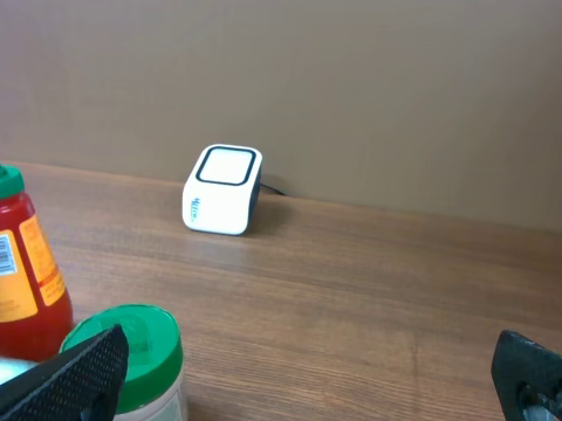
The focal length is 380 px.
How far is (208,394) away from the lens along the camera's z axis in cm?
29.3

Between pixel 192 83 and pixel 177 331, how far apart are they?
0.459 meters

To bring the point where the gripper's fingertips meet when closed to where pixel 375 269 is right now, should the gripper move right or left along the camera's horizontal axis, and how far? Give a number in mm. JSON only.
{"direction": "right", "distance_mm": 109}

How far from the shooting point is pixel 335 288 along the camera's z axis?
1.382 feet

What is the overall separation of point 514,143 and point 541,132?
0.126ft

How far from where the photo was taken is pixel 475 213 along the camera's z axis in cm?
59.5

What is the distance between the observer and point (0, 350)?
11.90 inches

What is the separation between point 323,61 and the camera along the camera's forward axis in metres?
0.546

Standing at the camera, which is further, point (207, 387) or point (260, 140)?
point (260, 140)

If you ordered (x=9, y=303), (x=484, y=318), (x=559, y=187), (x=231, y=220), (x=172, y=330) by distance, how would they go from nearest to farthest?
(x=172, y=330) < (x=9, y=303) < (x=484, y=318) < (x=231, y=220) < (x=559, y=187)

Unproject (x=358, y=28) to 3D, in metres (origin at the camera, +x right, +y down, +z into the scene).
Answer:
(0.109, -0.253, 0.518)

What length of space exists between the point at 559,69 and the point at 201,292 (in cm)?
54.7

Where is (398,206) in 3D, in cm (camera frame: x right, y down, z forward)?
(19.6, -0.7, 61.6)

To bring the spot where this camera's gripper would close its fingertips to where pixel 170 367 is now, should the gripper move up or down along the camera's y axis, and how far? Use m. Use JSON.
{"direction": "down", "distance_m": 0.054}

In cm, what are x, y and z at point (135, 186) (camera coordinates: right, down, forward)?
(-23.8, -4.0, 64.4)

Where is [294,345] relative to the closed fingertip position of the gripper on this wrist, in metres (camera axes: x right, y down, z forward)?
(0.006, 0.087, 0.248)

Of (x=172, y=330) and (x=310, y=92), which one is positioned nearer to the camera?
(x=172, y=330)

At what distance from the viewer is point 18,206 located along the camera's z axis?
275mm

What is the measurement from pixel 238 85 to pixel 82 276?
0.342 m

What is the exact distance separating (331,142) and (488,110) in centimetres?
23.4

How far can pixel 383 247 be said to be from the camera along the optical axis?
50.7cm

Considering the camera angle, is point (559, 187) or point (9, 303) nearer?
point (9, 303)

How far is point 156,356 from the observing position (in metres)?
0.217

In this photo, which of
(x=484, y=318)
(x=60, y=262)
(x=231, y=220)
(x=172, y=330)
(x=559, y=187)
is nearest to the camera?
(x=172, y=330)

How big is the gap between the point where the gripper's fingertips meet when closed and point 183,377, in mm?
170

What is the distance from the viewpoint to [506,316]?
0.389 metres

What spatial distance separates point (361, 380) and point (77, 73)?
2.026 feet
